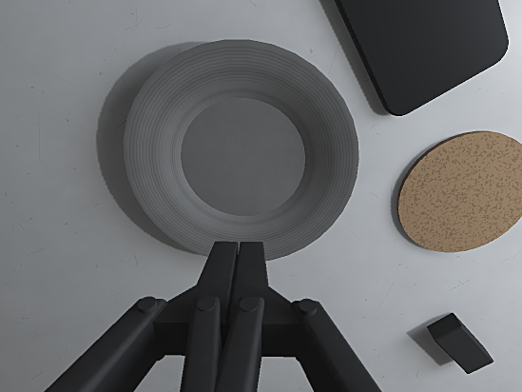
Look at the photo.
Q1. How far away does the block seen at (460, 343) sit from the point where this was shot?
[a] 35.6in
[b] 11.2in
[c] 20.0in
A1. b

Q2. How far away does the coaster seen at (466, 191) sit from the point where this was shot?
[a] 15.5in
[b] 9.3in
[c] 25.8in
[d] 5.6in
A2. b

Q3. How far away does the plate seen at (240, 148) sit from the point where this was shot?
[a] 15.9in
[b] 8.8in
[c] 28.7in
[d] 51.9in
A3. b

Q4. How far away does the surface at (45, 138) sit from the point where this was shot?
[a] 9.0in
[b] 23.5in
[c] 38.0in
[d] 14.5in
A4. a

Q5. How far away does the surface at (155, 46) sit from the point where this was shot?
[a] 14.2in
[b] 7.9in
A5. b

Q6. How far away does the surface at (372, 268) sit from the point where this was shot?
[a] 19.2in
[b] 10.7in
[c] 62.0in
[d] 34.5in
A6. b

